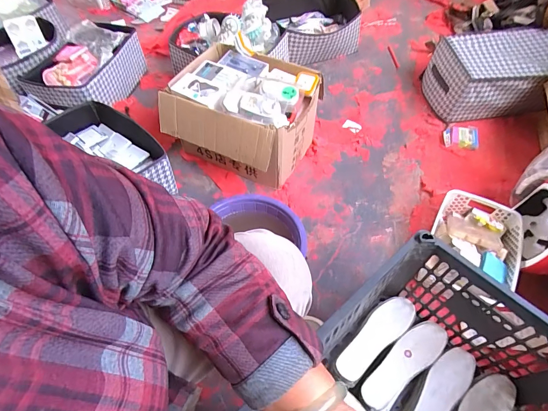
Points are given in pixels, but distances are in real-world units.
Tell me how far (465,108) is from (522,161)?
0.842 feet

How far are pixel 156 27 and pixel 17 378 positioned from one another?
2.16m

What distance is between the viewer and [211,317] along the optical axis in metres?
0.30

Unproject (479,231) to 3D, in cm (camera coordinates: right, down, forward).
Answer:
(54.1, 6.7, 89.1)

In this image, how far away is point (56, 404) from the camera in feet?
0.59

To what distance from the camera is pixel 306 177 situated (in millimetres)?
1109

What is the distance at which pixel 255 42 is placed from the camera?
1306 millimetres

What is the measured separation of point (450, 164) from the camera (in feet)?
3.73

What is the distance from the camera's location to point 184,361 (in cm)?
40.8

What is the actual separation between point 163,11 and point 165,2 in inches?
5.33

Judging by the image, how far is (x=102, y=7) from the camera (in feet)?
7.03

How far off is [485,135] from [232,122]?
36.93 inches

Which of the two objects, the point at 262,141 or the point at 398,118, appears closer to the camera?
the point at 262,141

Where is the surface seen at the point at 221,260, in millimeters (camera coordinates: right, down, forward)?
(-50, 52, 309)

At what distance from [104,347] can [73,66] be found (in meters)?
1.46

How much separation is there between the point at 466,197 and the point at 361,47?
0.96 metres

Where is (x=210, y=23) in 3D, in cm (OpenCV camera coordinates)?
(-28.9, -81.9, 146.7)

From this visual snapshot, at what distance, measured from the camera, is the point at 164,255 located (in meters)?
0.27

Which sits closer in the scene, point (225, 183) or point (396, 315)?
point (396, 315)

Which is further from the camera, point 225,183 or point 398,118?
point 398,118

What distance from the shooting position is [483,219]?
92.3cm

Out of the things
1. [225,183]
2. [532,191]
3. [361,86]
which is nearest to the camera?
[532,191]

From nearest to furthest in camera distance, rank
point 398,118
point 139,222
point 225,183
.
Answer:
point 139,222
point 225,183
point 398,118
